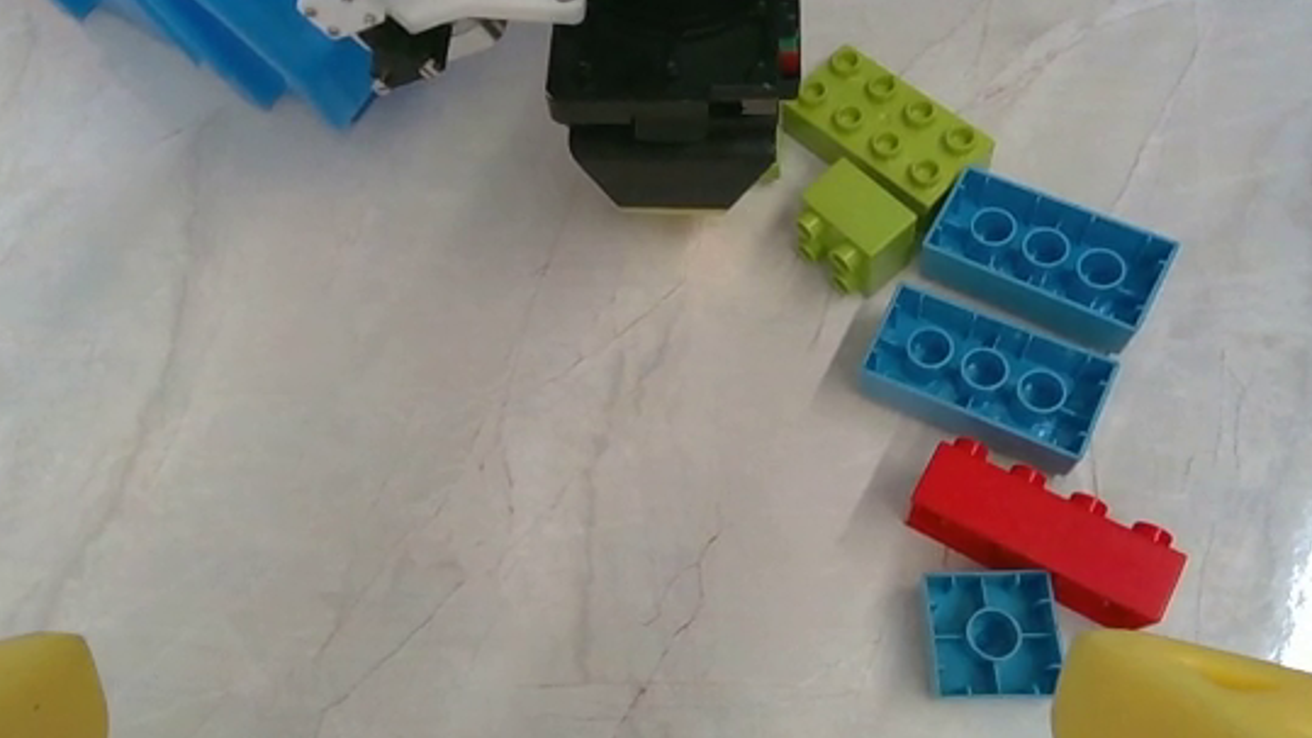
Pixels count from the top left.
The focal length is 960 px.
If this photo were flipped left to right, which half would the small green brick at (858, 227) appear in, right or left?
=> left
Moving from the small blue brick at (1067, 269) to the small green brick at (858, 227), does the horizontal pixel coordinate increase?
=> no
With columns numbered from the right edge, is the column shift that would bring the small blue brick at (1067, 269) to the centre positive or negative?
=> positive
